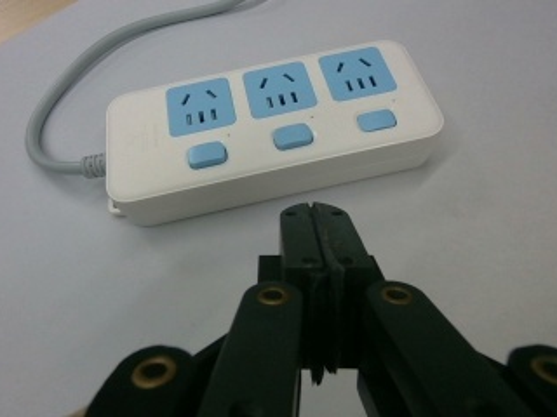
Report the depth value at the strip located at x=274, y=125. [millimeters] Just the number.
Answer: 188
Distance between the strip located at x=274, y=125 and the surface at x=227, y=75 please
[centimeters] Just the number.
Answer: 4.5
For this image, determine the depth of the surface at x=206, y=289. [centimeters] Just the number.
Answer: 18.3
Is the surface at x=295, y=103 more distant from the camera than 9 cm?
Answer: Yes
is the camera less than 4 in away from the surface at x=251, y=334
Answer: Yes
